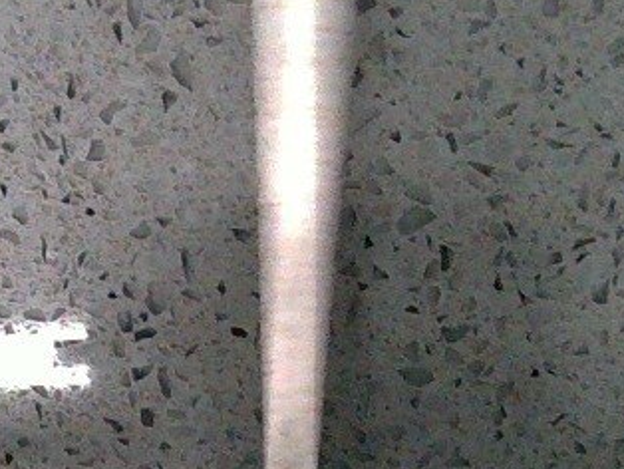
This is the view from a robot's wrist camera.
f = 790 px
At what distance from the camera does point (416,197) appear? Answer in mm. Depth: 96 mm.
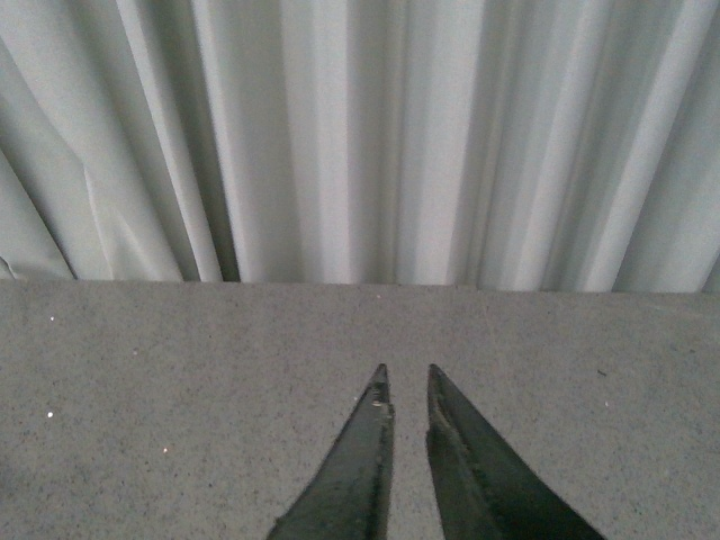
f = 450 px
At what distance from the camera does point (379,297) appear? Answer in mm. Depth: 595 mm.
